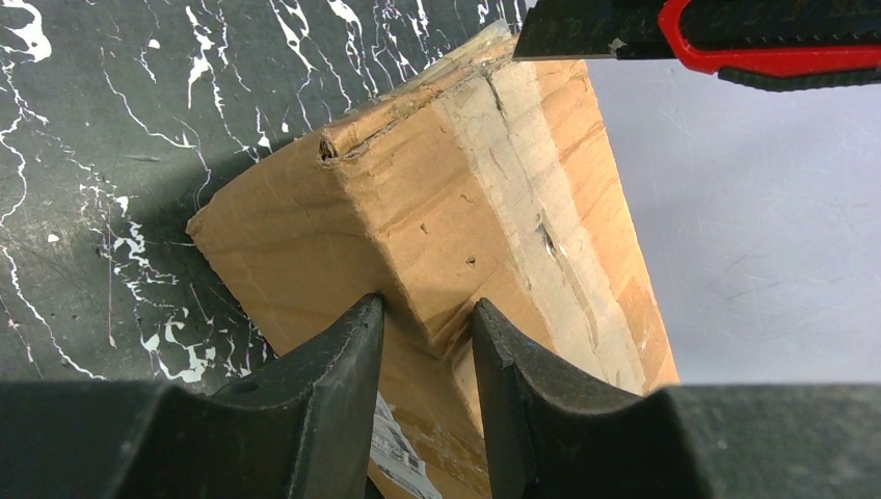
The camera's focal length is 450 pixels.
Is the red-and-black utility knife at (781, 46) still farther away than 5 cm along the line the tool tip is pointing?
No.
Which direction and how far sideways to align the fingertips with the red-and-black utility knife at (781, 46), in centimeters?
right by 8.4
How far are the gripper fingertips from the white label at (393, 454), in centimeters? Digits only.
13.0
